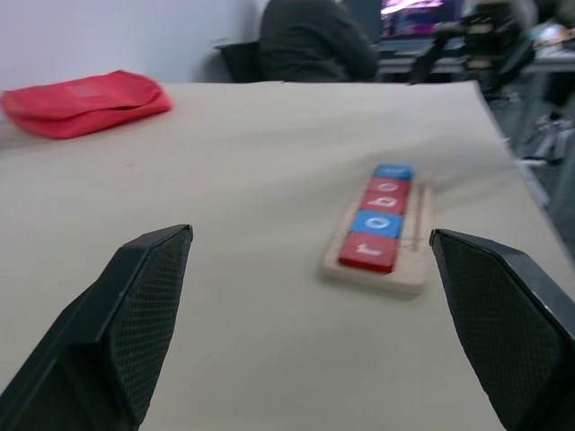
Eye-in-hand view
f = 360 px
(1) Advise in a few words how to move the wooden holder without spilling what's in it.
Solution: Keep it level and move slowly.
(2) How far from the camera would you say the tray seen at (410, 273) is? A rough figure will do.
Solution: 19 cm
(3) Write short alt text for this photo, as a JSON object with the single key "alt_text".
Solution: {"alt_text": "A gripper's two dark fingers above a pale table with a small wooden holder of red and blue blocks and a red fabric-like item behind"}
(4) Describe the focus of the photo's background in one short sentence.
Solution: The background is blurry and out of focus.
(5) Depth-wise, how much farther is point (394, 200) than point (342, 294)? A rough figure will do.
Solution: 6 cm
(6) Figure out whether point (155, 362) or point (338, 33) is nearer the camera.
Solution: Point (155, 362)
